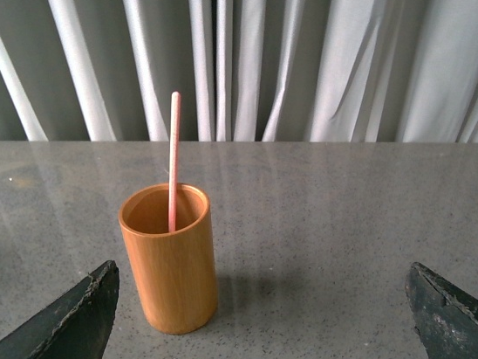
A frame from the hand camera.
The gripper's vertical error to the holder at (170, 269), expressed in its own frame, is 134 mm down.
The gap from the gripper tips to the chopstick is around 248 mm.
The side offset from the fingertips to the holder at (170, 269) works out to 62 mm to the left.
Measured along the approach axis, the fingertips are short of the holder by 147 mm.
